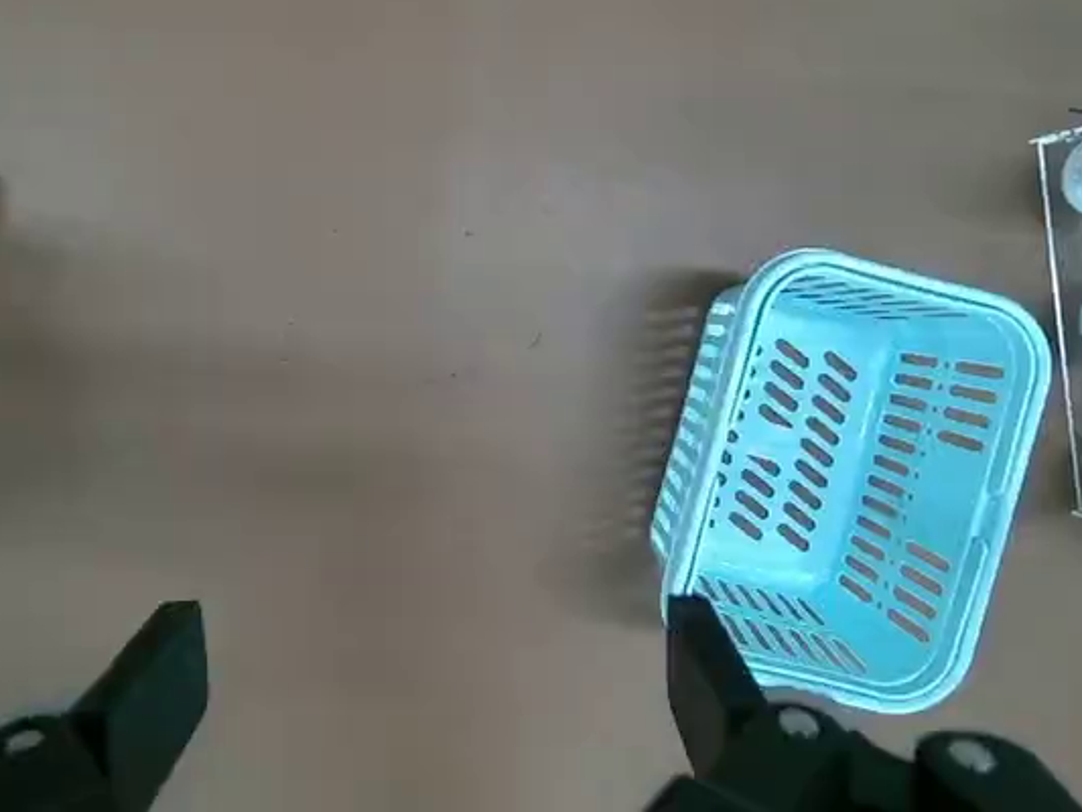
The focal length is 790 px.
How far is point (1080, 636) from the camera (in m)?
0.658
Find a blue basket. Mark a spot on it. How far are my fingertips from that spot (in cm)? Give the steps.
Where the fingertips would meet: pixel (442, 603), depth ~ 15.6 cm
Blue basket: pixel (863, 407), depth ~ 63.6 cm
Ahead = object depth - fingertip depth = 63.6 - 15.6 = 48.0 cm
Right of the fingertips ~ 31.5 cm
Down from the fingertips ~ 0.9 cm
Straight-line distance = sqrt(ahead**2 + right**2 + down**2) = sqrt(48.0**2 + 31.5**2 + 0.9**2) = 57.4 cm
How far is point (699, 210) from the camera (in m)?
0.631
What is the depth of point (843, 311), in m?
0.608
